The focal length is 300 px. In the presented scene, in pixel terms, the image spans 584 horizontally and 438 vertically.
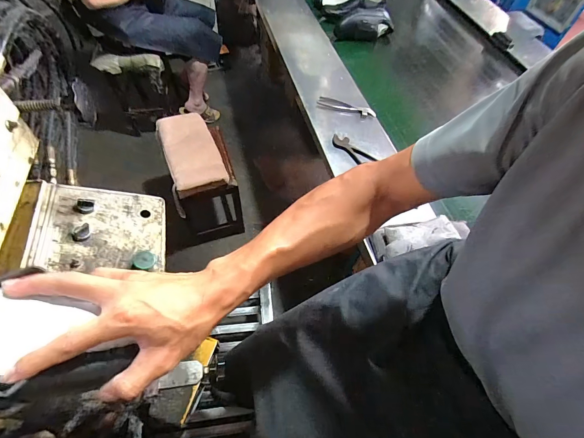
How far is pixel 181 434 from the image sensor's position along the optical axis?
89.8 centimetres

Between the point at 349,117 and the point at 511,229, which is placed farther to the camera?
the point at 349,117

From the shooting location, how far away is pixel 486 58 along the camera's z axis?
1.346 m

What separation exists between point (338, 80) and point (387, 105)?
0.893ft

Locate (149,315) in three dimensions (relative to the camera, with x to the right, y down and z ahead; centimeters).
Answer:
(-12.4, 8.4, 26.5)

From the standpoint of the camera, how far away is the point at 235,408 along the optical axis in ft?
3.095

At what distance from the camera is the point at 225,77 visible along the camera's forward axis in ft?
6.846

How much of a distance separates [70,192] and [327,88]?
0.900 meters

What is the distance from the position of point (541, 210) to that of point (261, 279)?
0.252 m

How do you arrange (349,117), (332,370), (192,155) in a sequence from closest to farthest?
(332,370) → (349,117) → (192,155)

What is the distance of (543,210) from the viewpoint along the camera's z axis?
243 mm

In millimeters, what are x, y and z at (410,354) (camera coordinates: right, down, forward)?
(199, 227, 511)

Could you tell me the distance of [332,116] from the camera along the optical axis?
1022mm

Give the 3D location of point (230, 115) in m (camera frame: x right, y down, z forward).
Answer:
(-0.411, -0.694, 2.038)

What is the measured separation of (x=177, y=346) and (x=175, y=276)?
2.80 inches

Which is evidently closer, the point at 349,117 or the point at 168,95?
the point at 349,117

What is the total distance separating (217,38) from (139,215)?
1.400 m

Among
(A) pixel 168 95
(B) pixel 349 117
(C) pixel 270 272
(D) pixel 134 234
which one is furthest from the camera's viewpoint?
(A) pixel 168 95

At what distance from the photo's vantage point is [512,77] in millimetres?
1358

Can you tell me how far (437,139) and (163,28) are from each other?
5.294 ft

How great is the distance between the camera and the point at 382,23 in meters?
1.346

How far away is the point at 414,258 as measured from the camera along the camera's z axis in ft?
1.879

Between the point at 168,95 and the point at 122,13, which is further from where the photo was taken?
the point at 168,95
